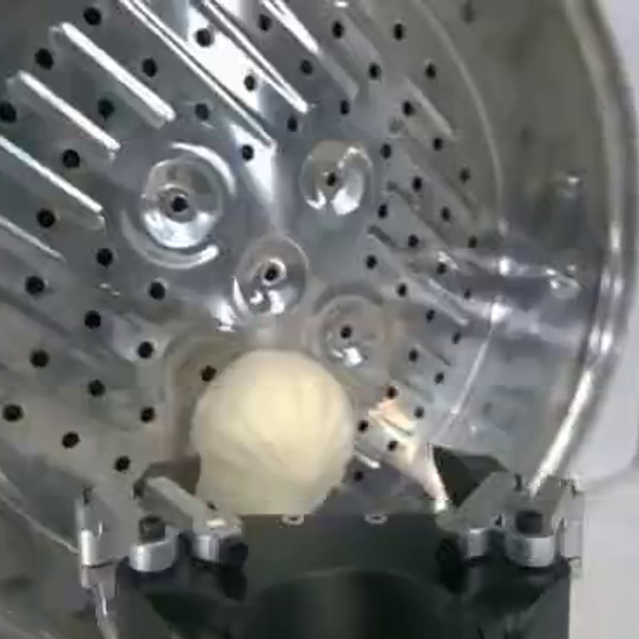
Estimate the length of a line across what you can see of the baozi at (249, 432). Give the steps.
Physical size ~ 7.1 cm
Endpoints: (190, 432), (356, 432)
Size in pixels = 356 - 190 = 166 px
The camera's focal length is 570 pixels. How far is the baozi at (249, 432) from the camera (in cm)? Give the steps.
Depth = focal length * physical size / size in pixels = 570 * 7.1 / 166 = 24.4 cm
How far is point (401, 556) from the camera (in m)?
0.12
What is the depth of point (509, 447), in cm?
27.2
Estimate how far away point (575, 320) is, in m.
0.27
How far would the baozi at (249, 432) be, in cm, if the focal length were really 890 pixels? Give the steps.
Depth = focal length * physical size / size in pixels = 890 * 7.1 / 166 = 38.1 cm
